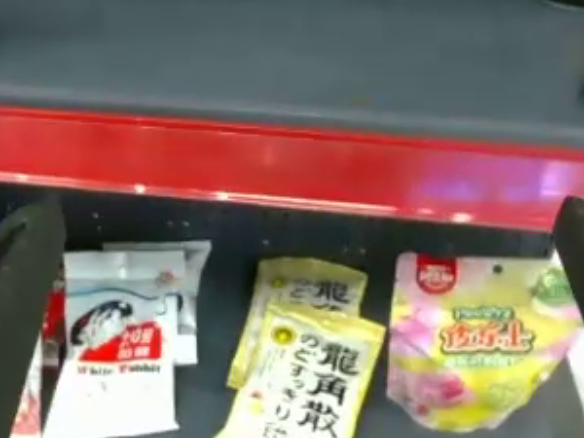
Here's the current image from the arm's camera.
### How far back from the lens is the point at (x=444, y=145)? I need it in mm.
approx. 318 millimetres

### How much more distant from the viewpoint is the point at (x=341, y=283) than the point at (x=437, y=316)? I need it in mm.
approx. 203 millimetres

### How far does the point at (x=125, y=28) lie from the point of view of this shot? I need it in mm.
approx. 404 millimetres

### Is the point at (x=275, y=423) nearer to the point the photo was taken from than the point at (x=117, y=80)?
nope

